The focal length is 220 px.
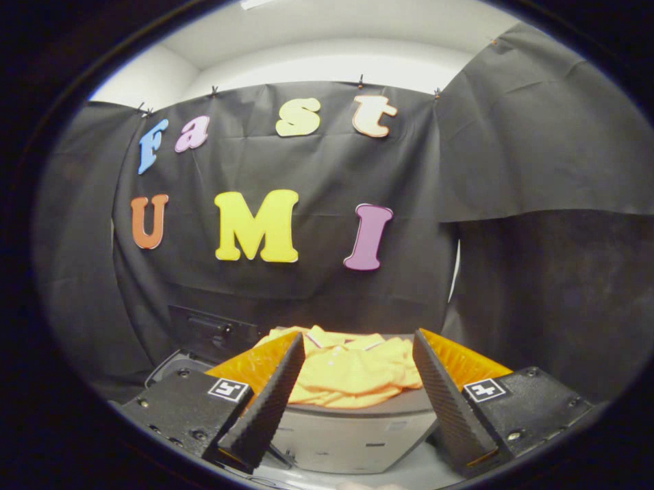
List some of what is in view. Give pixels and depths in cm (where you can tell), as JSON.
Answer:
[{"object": "dark panel", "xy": [209, 330], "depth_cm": 55.5}, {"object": "grey washing machine", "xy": [343, 436]}]

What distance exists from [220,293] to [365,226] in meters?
0.699

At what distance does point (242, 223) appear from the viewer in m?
0.831

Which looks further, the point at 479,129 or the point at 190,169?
the point at 190,169

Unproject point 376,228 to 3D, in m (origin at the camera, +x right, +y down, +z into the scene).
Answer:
(0.187, -0.070, 0.818)

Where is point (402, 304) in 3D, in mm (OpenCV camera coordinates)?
(297, 276, 823)

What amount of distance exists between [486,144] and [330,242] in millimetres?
669

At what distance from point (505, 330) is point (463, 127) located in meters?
0.773

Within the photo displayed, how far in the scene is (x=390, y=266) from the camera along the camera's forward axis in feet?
2.728

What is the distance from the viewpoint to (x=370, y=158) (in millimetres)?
785

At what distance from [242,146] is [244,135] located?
0.189ft

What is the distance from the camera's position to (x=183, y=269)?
870mm

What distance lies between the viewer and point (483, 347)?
1.673 ft

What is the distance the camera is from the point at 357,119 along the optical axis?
2.482ft

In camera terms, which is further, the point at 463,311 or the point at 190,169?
the point at 190,169

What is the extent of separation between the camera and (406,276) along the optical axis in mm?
811

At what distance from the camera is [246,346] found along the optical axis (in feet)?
1.803

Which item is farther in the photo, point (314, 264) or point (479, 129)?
point (314, 264)
